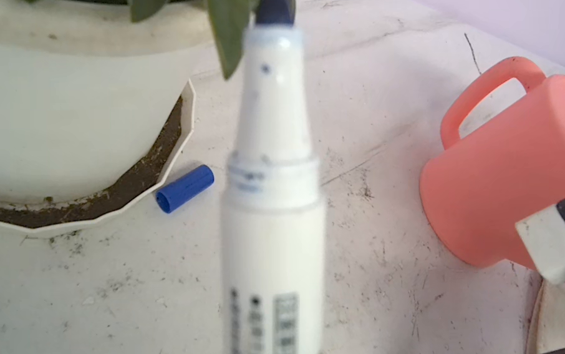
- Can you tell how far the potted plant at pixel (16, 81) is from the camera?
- Looks like 12.5 cm.
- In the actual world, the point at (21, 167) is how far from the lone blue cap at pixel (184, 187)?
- It's about 8.6 cm.
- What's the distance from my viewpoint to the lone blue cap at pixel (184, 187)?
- It's about 24.0 cm away.
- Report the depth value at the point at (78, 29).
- 9.8 cm from the camera.
